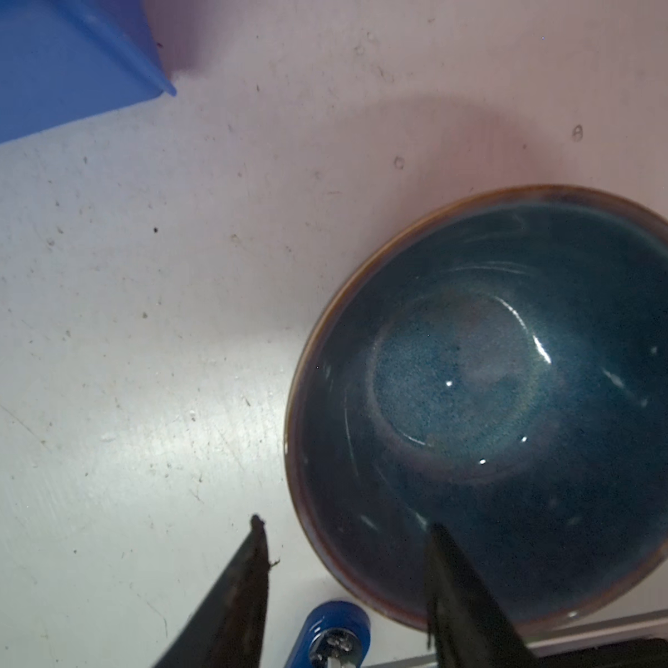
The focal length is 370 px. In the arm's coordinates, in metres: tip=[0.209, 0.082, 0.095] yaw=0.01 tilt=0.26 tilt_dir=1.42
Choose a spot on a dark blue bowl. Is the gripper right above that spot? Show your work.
Dark blue bowl: pixel (517, 393)
Where the gripper would land: (339, 461)
Offset right in the image ≈ 0.086 m
Offset up in the image ≈ 0.005 m
Image right, in the arm's axes = (cos(yaw), sin(yaw)) = (cos(0.01), sin(0.01)) = (1.000, 0.010)
Image up, in the arm's axes = (-sin(yaw), cos(yaw)) = (-0.010, 1.000)
Move = offset right × image right + offset up × image up = 0.086 × (1.000, 0.010) + 0.005 × (-0.010, 1.000) = (0.086, 0.006) m
New position = tip + move = (0.209, 0.082) + (0.086, 0.006) = (0.295, 0.088) m
Length of the move = √(0.086² + 0.006²) = 0.086 m
Lined up (within 0.02 m)? 0.086 ≥ 0.02, so no
